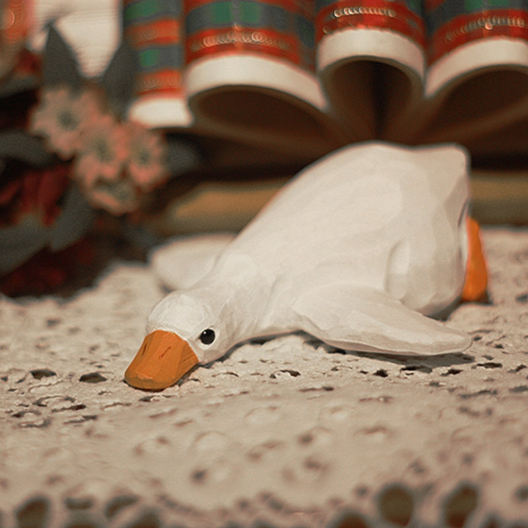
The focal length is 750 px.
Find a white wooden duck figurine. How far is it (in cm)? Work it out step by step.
Pixel: (330, 266)
Opposite edges: (125, 374), (465, 202)
Size in pixels = √((465 − 125)² + (374 − 202)²) = 381 px
Real size ≈ 9.5 cm
Depth = focal length × real size / size in pixels = 750 × 9.5 / 381 = 18.7 cm
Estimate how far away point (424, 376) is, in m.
0.166
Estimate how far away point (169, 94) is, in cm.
25.9
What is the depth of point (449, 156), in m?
0.215
